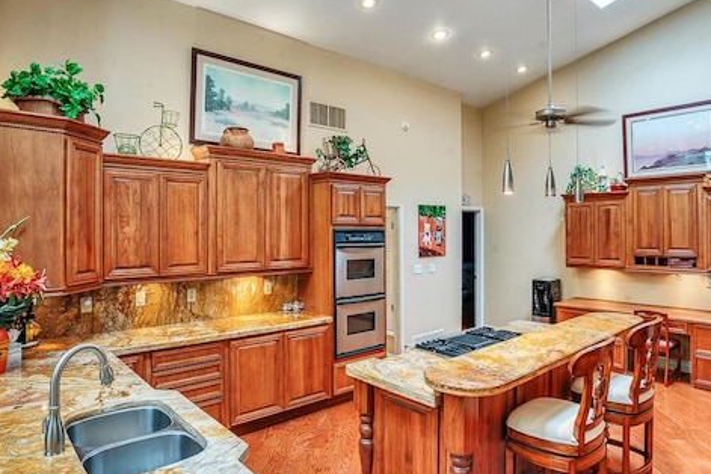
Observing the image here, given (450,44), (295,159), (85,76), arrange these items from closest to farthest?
(85,76), (295,159), (450,44)

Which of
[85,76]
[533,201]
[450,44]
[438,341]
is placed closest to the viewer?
[438,341]

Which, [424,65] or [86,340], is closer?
[86,340]

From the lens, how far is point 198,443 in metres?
1.80

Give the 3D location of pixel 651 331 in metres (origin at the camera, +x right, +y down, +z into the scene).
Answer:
(1.81, 0.58, 2.61)

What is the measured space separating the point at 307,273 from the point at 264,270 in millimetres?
527

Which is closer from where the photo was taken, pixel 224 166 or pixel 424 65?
pixel 224 166

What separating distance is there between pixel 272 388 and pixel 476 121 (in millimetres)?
5307

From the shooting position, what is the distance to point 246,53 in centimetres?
444

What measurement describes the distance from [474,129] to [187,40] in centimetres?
469

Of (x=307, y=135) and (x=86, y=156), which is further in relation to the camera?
(x=307, y=135)

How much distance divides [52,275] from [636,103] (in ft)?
20.8

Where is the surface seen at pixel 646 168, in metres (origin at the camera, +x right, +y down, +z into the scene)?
(3.70, -0.87, 5.26)

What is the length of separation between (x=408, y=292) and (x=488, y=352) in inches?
137

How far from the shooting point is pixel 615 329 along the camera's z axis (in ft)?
9.77

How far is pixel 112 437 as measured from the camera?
2080 millimetres

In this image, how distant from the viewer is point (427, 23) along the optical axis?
183 inches

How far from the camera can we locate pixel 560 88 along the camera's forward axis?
6180 millimetres

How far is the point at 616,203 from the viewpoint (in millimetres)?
5220

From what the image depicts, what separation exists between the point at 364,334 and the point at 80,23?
3.65m

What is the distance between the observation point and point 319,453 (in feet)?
11.8

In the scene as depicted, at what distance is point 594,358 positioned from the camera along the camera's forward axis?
6.87 ft

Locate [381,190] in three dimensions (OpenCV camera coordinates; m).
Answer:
(0.29, -0.50, 4.76)
